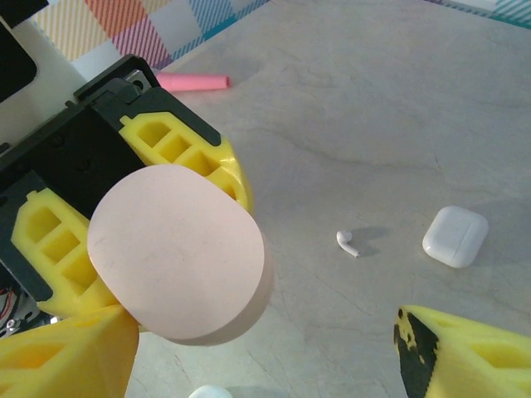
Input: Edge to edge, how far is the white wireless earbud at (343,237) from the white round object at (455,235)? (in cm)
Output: 6
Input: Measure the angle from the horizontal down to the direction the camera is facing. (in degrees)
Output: 53
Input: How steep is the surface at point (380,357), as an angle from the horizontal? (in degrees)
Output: 0
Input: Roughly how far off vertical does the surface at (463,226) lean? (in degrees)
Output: 87
